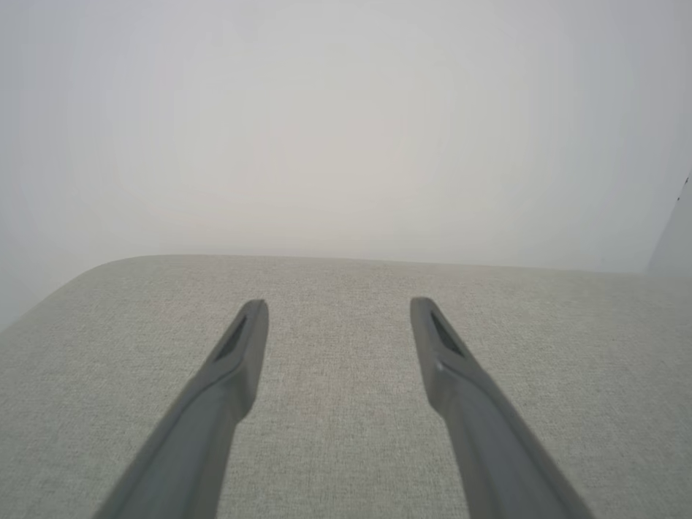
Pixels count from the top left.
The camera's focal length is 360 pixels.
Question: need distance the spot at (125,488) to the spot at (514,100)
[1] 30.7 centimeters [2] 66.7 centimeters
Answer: 2

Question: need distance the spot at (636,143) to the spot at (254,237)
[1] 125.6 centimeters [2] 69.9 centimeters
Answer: 2

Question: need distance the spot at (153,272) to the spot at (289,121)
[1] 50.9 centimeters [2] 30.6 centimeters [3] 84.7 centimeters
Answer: 2

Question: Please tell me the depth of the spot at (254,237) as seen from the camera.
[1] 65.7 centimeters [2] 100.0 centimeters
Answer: 1

